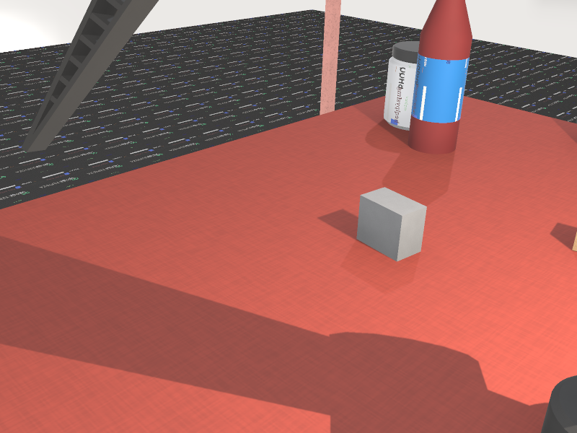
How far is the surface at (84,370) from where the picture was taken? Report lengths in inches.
16.7
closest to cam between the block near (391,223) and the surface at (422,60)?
block near (391,223)
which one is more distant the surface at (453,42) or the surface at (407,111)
surface at (407,111)
